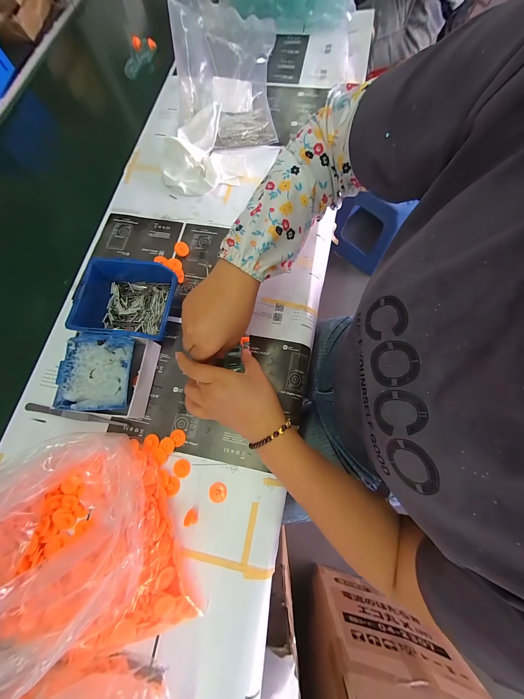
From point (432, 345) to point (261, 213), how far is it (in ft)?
0.67

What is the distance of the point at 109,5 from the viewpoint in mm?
835

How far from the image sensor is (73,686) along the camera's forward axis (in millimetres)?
220

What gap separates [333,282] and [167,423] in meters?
1.02

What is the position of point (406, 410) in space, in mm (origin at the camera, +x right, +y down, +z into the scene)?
(113, 47, 184)

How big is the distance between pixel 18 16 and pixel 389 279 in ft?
3.80

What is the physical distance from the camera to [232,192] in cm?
44.3

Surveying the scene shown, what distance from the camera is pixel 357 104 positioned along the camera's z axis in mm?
223

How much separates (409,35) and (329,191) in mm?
1083

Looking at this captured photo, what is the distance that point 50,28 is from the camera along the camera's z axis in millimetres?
662

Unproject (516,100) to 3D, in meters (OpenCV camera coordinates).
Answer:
(0.143, -0.140, 0.132)

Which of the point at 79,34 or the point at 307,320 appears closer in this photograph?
the point at 307,320

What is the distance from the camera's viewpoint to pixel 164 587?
0.847 feet

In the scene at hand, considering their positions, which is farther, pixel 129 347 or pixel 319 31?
pixel 319 31

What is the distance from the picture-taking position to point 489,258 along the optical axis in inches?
5.53

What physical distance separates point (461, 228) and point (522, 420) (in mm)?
122

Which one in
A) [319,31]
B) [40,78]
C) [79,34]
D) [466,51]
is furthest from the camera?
[79,34]

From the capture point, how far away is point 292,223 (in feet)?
0.84

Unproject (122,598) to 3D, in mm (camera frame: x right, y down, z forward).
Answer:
(-146, 262, 247)

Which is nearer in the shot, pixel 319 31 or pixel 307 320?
pixel 307 320

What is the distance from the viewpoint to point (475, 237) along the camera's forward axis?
14.9cm

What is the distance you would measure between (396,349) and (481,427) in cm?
7.4

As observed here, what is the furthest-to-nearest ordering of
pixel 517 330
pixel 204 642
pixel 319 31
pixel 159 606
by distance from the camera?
1. pixel 319 31
2. pixel 204 642
3. pixel 159 606
4. pixel 517 330
